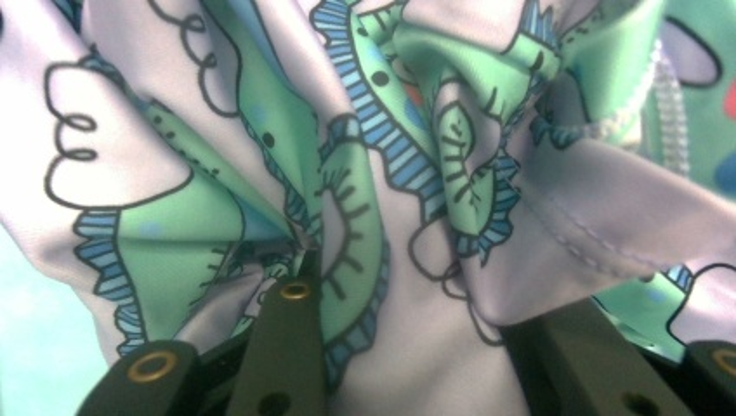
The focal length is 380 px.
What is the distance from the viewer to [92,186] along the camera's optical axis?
0.078 metres

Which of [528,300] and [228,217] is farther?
[228,217]

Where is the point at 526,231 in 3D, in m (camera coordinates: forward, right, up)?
(0.066, 0.028, -0.004)

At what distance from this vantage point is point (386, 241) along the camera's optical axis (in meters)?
0.064

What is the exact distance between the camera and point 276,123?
0.076 metres

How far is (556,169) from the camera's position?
65 millimetres

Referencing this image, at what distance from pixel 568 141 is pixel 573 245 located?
0.060 ft

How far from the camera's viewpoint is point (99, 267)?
8.2cm

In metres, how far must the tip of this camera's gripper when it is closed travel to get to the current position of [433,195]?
0.048

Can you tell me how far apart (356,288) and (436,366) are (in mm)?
18

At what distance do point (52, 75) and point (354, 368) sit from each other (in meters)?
0.085

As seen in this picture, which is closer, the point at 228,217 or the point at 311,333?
the point at 311,333

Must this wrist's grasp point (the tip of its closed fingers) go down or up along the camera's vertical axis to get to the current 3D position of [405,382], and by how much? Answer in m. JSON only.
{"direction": "down", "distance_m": 0.020}

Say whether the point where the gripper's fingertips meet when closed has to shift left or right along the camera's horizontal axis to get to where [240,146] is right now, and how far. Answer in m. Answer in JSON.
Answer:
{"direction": "left", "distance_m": 0.036}

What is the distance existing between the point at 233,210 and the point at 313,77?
38mm

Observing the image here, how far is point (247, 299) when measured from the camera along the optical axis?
0.092m

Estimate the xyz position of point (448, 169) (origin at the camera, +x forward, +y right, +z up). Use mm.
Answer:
(64, 14, 7)

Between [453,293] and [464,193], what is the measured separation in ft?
0.057

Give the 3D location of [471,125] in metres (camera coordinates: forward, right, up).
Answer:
(0.066, 0.018, 0.015)

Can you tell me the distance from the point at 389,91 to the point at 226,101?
0.034m

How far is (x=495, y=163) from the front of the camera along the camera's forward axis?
0.225 ft

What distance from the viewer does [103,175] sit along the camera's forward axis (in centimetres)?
7.9

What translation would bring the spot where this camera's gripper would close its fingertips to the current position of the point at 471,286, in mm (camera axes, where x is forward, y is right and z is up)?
(-48, 8, -6)

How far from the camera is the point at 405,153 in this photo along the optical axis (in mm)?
66
